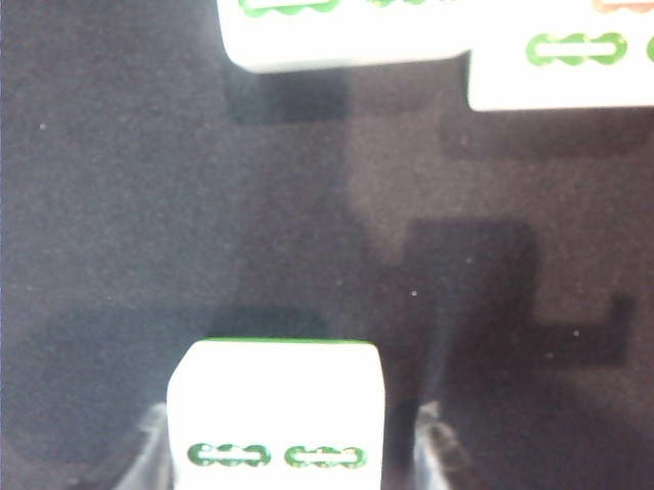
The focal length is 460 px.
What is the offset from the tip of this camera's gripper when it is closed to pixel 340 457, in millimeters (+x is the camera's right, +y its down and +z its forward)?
(10, 6, 1)

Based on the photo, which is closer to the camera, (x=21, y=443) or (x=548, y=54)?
(x=548, y=54)

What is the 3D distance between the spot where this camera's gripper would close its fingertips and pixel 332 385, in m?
0.013

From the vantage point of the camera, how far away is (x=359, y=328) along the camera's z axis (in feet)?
0.380

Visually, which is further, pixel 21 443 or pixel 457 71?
pixel 21 443

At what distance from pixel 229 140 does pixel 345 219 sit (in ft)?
0.105

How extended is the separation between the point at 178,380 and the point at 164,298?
2.4cm

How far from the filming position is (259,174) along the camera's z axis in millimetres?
106

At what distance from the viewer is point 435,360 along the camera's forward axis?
0.389 feet

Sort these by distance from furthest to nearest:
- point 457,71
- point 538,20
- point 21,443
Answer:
point 21,443
point 457,71
point 538,20

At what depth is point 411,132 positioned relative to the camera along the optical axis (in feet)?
0.342

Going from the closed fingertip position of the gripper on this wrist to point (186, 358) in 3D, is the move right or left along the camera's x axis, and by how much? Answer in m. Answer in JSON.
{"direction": "left", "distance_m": 0.024}

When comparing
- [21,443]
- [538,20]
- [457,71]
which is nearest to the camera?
[538,20]

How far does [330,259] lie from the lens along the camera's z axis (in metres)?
0.112

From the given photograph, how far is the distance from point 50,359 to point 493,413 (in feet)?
0.376

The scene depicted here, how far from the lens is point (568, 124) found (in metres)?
0.104

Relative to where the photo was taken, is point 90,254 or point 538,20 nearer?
point 538,20

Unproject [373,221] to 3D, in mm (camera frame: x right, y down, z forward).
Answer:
(9, -6, 109)

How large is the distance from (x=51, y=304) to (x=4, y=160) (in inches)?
1.39

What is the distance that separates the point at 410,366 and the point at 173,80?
0.088 metres

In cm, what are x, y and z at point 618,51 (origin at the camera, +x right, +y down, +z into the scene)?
(4.9, -3.4, 8.1)

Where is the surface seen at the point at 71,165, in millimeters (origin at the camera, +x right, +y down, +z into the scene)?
(-60, -18, 106)

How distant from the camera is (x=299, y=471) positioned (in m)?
0.097

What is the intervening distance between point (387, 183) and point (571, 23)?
4.6 cm

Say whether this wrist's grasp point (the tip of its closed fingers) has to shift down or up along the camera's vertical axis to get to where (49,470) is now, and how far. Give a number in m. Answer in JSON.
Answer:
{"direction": "down", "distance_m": 0.023}

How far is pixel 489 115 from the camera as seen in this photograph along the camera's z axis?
0.339 feet

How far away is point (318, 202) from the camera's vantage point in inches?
4.26
